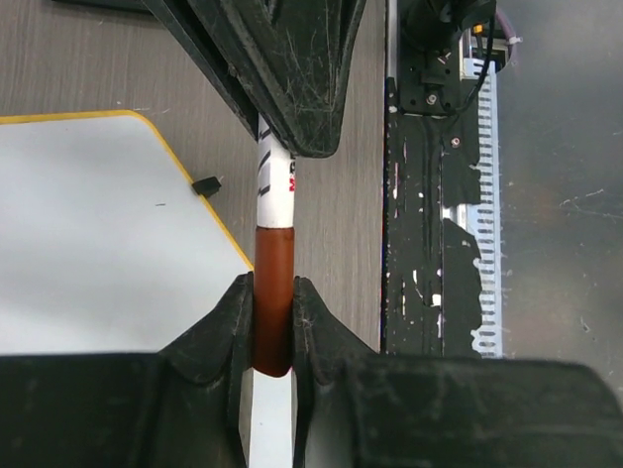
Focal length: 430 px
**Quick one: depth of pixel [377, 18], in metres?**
0.502

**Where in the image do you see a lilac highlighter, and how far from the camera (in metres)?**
not in this picture

